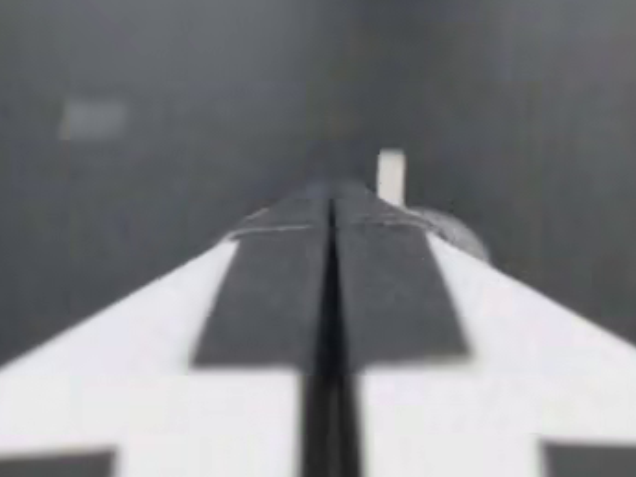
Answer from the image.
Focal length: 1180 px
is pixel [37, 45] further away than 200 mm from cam Yes
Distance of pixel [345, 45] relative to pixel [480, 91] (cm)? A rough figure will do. Looks like 6 cm.
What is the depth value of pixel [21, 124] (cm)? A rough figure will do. It's roughly 43 cm from the lens.
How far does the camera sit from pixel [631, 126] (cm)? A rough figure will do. 43 cm, roughly.
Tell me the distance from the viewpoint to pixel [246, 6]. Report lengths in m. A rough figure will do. Depth: 0.48 m.
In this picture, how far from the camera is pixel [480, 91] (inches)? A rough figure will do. About 17 in.
